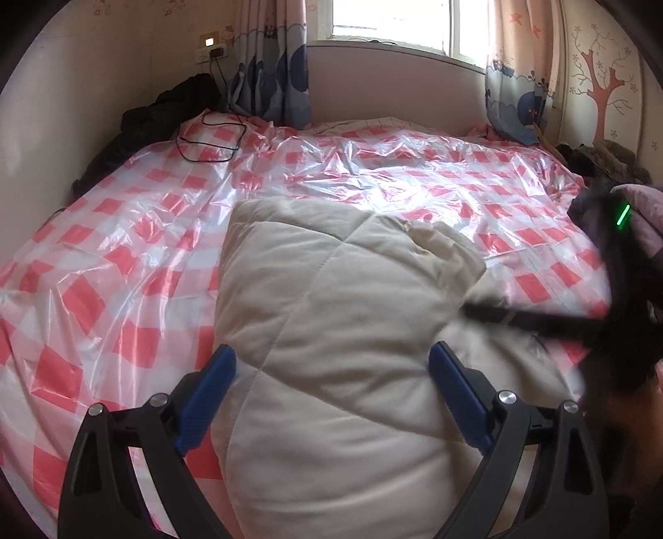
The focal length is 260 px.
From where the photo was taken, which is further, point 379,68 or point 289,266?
point 379,68

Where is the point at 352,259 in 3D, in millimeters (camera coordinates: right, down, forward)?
(13, -11, 155)

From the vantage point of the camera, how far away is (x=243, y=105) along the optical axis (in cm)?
76.9

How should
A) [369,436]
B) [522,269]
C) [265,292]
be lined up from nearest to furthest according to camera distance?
[369,436]
[265,292]
[522,269]

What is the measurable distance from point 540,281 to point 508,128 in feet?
3.429

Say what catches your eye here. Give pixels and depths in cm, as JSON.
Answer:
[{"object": "bed", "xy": [124, 249], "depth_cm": 29.1}, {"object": "cream quilted jacket", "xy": [332, 332], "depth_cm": 12.3}]

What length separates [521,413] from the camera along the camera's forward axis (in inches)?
2.24

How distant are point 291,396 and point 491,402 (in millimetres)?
85

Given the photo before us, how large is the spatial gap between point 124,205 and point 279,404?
0.465 m

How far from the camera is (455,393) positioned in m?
0.088

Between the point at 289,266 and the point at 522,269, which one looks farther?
the point at 522,269

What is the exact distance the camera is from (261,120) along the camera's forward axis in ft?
2.546

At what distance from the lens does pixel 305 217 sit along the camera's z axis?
18.7 centimetres

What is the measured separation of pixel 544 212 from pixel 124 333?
87.4 cm

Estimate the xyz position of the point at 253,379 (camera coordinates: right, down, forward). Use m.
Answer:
(-0.038, 0.050, 0.116)

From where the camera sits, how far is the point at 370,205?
47.0 centimetres

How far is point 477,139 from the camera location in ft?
3.015

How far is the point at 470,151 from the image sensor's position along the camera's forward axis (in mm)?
731
